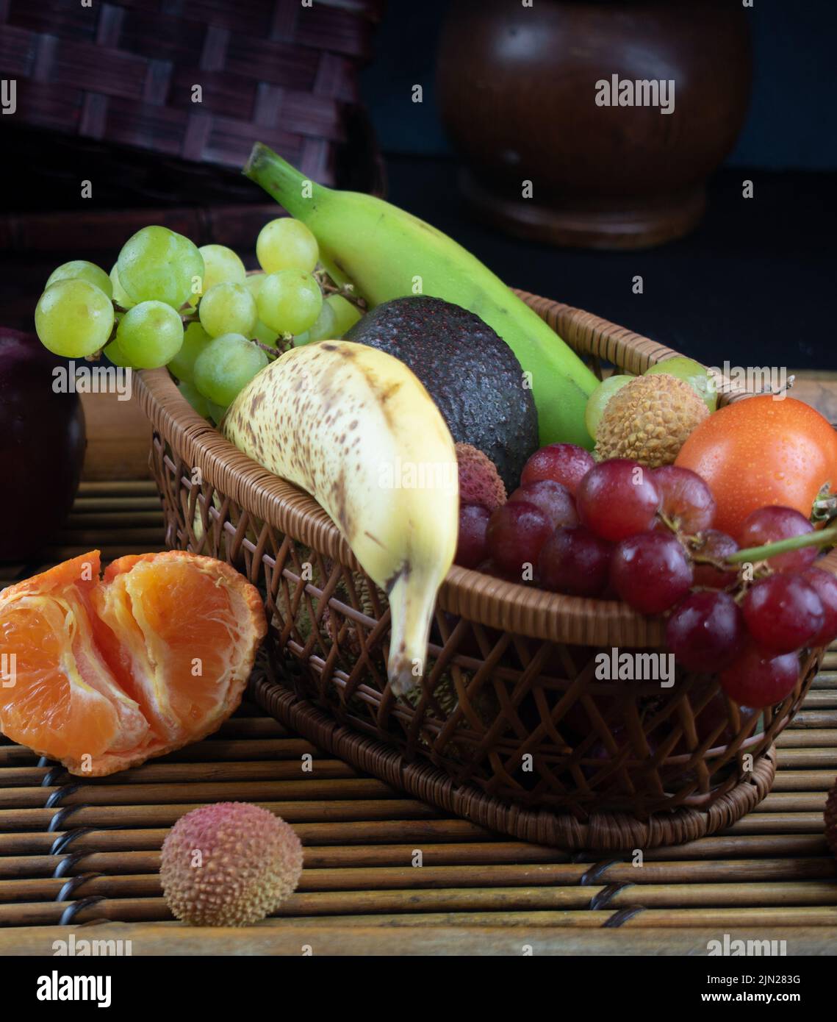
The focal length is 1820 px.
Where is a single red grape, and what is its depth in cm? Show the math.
Location: (617, 499)
Opposite edges: (580, 519), (652, 480)
Span in pixels = sqrt((652 - 580)**2 + (519 - 480)**2) = 82 px
True span ~ 1.9 cm
Distance from the camera = focal length * true span / span in pixels = 1820 * 1.9 / 82 = 42.2 cm
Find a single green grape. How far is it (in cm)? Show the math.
Location: (161, 267)
Opposite edges: (120, 254), (201, 280)
Span in pixels = sqrt((201 - 120)**2 + (280 - 254)**2) = 85 px
True span ~ 2.5 cm
Distance from the camera = focal length * true span / span in pixels = 1820 * 2.5 / 85 = 53.5 cm
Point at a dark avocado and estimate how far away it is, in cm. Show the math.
Location: (461, 375)
Opposite edges: (389, 301), (533, 451)
Span in pixels = sqrt((533 - 389)**2 + (451 - 301)**2) = 208 px
True span ~ 5.8 cm
Distance from the camera = focal length * true span / span in pixels = 1820 * 5.8 / 208 = 50.8 cm
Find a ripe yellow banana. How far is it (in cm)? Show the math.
Location: (364, 472)
Opposite edges: (300, 350), (422, 671)
Span in pixels = sqrt((422 - 300)**2 + (671 - 350)**2) = 343 px
True span ~ 8.2 cm
Distance from the camera = focal length * true span / span in pixels = 1820 * 8.2 / 343 = 43.5 cm
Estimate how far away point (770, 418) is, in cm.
45.0
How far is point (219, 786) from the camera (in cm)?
47.8
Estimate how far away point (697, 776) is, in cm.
44.5
